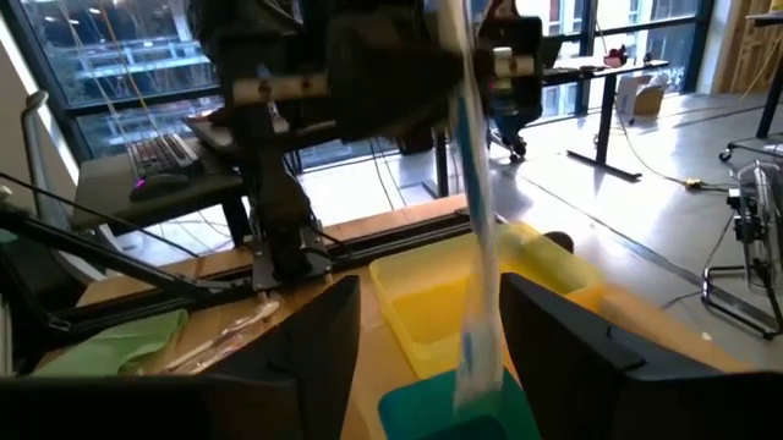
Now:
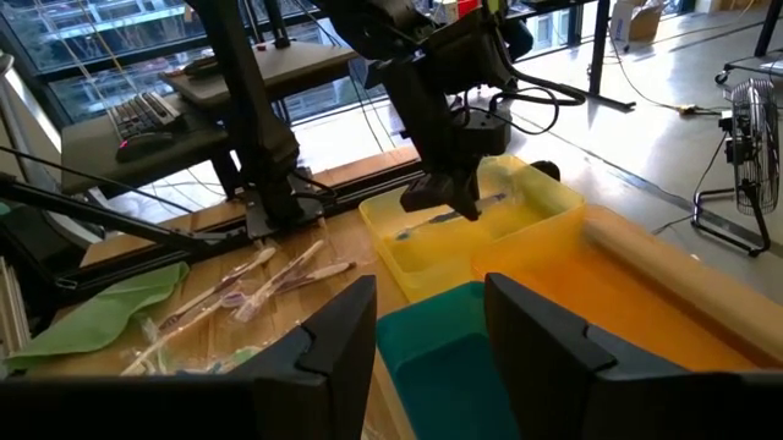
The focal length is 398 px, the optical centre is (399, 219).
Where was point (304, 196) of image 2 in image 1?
[313, 251]
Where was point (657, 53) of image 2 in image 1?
[661, 127]
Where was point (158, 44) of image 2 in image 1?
[184, 88]
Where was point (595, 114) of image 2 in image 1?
[601, 181]
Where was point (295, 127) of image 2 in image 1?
[306, 175]
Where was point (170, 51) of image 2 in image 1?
[195, 95]
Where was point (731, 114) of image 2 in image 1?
[738, 192]
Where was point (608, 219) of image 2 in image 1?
[627, 300]
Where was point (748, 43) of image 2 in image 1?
[749, 124]
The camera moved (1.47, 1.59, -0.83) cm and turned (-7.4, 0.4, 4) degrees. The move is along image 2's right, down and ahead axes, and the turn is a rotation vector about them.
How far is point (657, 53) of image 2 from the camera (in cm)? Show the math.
In image 1: (661, 127)
Lens distortion: small
Without the rotation = (661, 127) rotated by (7.4, -0.4, -4) degrees = (659, 52)
Parallax in x = 659 − 657 = 2 px, too small to triangulate
Depth by eye ≈ 363.5 cm
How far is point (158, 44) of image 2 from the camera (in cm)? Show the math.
In image 1: (184, 88)
Lens distortion: small
Without the rotation = (184, 88) rotated by (7.4, -0.4, -4) degrees = (158, 44)
Parallax in x = 158 − 158 = 0 px, too small to triangulate
Depth by eye ≈ 309.7 cm
